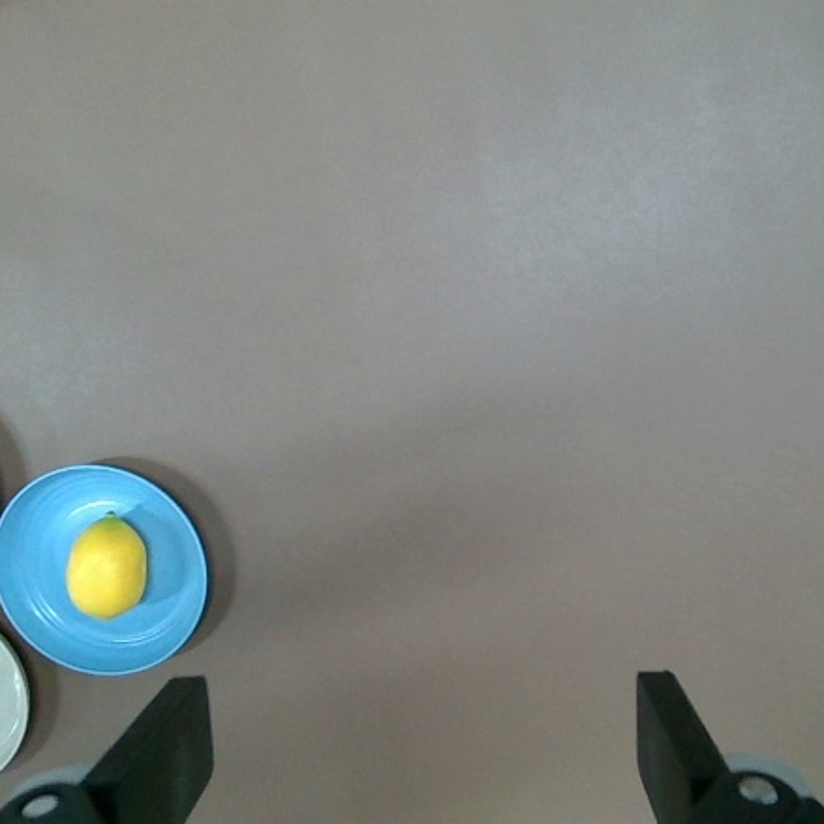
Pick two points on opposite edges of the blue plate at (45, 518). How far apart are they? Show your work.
Physical span ≈ 19.9 cm
Opposite edges: (100, 466), (100, 674)
Span in pixels = 674 - 466 = 208 px
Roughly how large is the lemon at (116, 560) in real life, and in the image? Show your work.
Physical span ≈ 7.8 cm
Opposite edges: (74, 603), (140, 537)
Span in pixels = √((140 - 74)² + (603 - 537)²) = 93 px
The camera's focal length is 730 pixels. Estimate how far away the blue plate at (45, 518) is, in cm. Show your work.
Distance = focal length × physical span / span in pixels = 730 × 19.9 / 208 = 69.8 cm
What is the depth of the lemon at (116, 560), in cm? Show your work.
Distance = focal length × physical span / span in pixels = 730 × 7.8 / 93 = 61.2 cm
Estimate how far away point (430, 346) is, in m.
0.626
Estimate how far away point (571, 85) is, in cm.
58.3
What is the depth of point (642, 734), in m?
0.146
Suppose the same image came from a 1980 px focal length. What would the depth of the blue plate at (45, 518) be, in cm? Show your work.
Distance = focal length × physical span / span in pixels = 1980 × 19.9 / 208 = 189.4 cm
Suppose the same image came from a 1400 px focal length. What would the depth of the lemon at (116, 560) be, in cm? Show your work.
Distance = focal length × physical span / span in pixels = 1400 × 7.8 / 93 = 117.4 cm
